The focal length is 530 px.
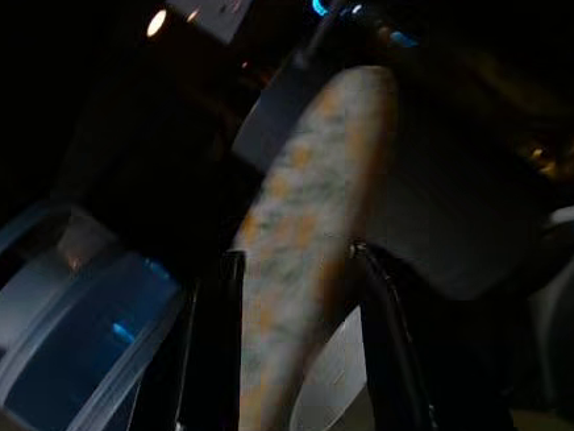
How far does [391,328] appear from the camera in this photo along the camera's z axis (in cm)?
8.4

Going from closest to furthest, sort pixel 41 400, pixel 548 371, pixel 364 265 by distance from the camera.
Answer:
pixel 364 265 → pixel 548 371 → pixel 41 400

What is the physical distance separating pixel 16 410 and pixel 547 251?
521mm

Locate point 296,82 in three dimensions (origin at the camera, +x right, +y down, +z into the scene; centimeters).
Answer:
(0.7, -10.4, 40.4)

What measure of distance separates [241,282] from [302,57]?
32.9cm

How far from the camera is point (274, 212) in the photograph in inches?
10.61

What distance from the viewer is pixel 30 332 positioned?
541 millimetres

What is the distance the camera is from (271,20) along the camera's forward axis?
0.53m

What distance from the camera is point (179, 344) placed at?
0.262ft

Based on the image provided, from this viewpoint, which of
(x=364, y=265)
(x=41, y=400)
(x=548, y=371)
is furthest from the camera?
(x=41, y=400)

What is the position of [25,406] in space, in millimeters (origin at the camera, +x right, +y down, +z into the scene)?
(-267, 194, 534)

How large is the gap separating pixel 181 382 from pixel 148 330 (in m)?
0.54

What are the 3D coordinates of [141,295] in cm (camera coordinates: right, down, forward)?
(-18.0, 9.7, 64.8)

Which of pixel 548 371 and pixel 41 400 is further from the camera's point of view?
pixel 41 400

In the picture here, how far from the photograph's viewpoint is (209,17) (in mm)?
549

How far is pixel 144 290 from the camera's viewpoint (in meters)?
0.66

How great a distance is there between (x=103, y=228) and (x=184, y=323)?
62.6 cm

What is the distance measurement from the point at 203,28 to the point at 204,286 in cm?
51.9

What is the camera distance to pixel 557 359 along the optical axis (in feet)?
1.31

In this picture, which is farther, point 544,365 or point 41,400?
point 41,400

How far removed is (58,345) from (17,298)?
71mm

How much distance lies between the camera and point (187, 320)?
0.08m

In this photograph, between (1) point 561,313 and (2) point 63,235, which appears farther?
(2) point 63,235
